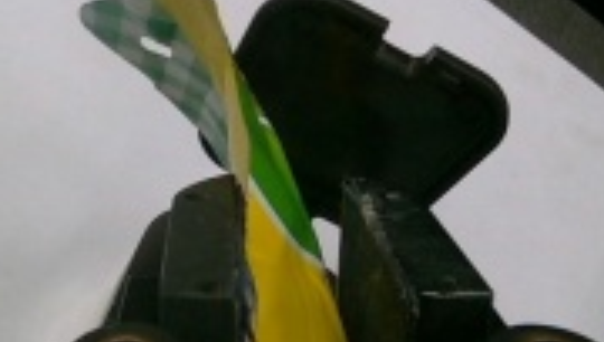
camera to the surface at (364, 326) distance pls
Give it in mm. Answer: 95 mm
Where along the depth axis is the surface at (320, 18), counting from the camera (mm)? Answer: 186 mm
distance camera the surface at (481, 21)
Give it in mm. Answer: 450 mm
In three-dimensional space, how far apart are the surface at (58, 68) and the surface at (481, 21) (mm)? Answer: 252 mm
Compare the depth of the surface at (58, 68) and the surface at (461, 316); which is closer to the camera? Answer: The surface at (461, 316)
